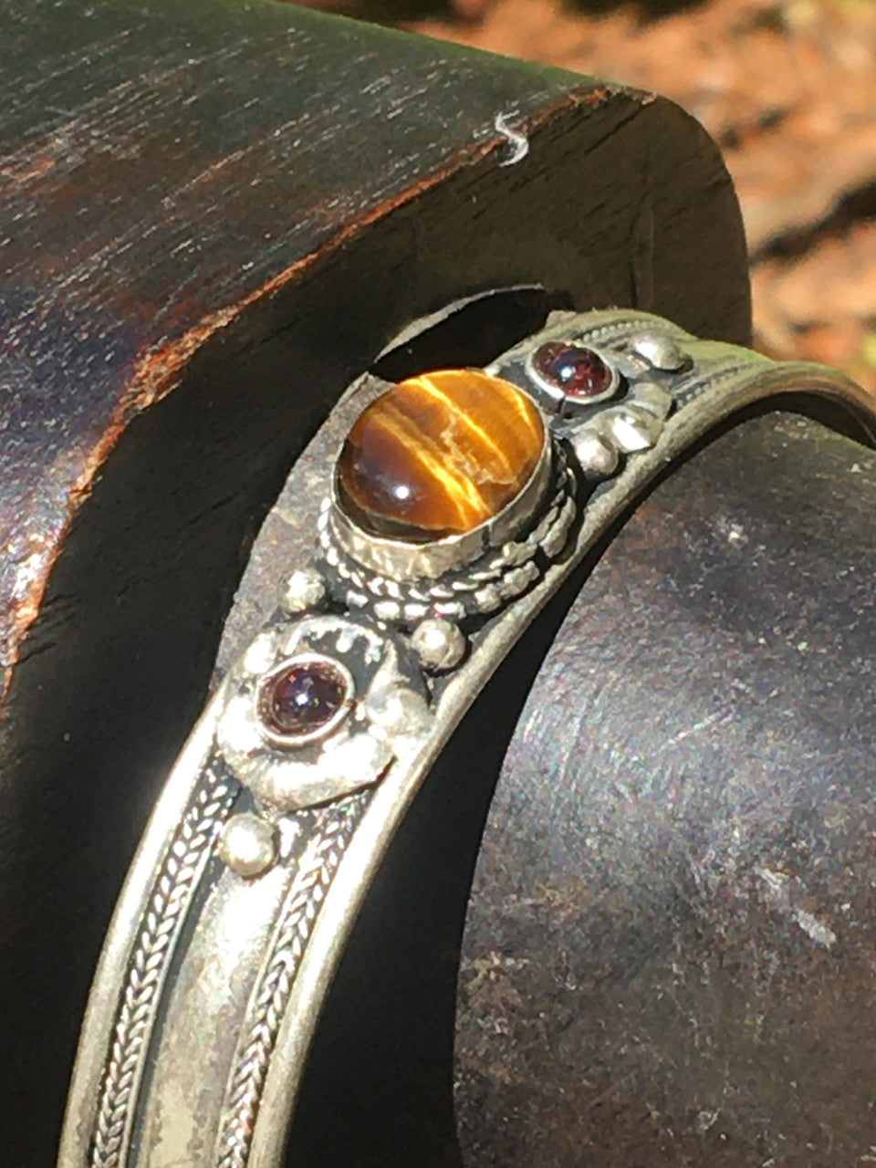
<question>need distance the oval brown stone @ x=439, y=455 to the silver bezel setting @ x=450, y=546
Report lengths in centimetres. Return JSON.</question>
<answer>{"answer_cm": 0.5}</answer>
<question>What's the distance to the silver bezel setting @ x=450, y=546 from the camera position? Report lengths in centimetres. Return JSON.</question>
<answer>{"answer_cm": 12.5}</answer>
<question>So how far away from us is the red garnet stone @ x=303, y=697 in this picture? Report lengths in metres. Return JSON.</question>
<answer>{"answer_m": 0.124}</answer>
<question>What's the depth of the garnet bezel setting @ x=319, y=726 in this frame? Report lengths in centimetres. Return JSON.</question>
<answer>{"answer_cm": 12.4}</answer>
